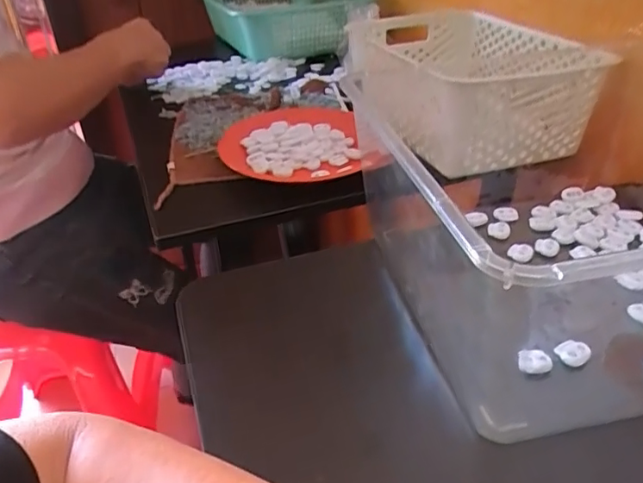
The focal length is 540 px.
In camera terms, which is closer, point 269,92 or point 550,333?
point 550,333

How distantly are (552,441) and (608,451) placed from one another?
0.103 feet

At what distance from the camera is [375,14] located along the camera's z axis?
888 mm

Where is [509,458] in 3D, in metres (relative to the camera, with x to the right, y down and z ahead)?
(0.110, 0.127, 0.320)

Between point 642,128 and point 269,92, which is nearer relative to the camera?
point 642,128

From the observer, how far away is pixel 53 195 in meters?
0.801

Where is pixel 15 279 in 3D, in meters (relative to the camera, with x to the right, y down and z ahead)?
(-0.427, 0.052, 0.751)

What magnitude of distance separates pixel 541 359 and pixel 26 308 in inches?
27.94

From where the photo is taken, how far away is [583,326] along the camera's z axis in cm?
39.5

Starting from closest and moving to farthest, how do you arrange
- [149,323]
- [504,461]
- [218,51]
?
1. [504,461]
2. [149,323]
3. [218,51]

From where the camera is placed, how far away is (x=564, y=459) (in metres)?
0.315

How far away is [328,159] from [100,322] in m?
0.429

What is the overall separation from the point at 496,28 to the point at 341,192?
0.408m

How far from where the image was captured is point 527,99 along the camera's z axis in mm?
552

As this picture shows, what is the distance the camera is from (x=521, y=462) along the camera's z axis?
0.318 metres

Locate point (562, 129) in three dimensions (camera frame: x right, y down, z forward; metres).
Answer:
(0.266, -0.124, 0.602)

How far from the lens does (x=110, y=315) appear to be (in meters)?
0.791

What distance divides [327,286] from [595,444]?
9.63 inches

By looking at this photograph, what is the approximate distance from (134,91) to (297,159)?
0.305m

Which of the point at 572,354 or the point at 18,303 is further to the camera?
the point at 18,303

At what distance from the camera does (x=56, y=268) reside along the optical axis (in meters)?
0.762

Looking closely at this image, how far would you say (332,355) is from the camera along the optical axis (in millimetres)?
512

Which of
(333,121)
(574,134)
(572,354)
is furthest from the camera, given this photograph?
(333,121)
